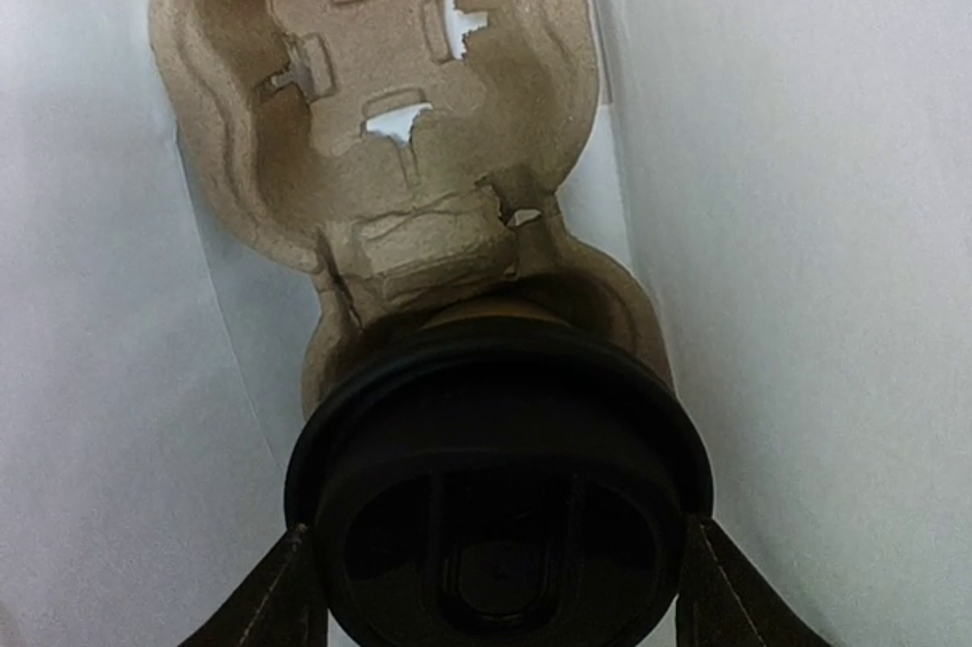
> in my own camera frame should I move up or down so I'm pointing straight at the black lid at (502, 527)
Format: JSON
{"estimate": "up"}
